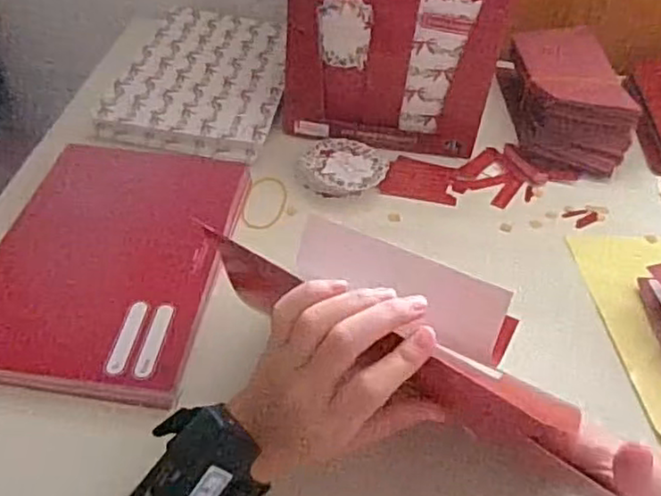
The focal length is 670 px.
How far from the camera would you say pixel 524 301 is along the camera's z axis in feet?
1.844

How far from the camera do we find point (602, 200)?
669mm

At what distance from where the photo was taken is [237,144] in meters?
0.659

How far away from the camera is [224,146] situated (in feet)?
2.176

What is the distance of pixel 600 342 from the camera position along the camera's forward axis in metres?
0.532

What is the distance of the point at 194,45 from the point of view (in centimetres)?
78.6

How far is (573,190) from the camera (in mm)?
679

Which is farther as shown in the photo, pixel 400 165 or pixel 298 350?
pixel 400 165

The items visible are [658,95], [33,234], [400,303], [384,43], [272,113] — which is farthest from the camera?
[658,95]

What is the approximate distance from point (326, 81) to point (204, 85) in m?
0.149

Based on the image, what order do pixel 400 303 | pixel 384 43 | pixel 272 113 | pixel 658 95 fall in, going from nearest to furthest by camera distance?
pixel 400 303, pixel 384 43, pixel 272 113, pixel 658 95

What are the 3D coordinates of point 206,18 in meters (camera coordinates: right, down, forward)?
(-0.157, -0.291, 0.842)

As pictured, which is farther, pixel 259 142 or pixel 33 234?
pixel 259 142

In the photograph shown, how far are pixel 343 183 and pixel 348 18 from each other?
0.153 m

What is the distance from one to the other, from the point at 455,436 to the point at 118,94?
0.492 meters

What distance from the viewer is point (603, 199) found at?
2.204 feet

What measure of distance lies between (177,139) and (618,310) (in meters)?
0.441

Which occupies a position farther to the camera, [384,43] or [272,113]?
[272,113]

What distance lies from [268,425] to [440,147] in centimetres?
42.7

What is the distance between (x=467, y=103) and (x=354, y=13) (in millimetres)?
142

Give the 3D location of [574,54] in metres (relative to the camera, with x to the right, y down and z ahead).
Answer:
(0.275, -0.217, 0.748)

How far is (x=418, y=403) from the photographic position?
1.145 ft

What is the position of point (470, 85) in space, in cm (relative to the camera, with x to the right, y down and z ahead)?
(13.6, -15.8, 64.6)
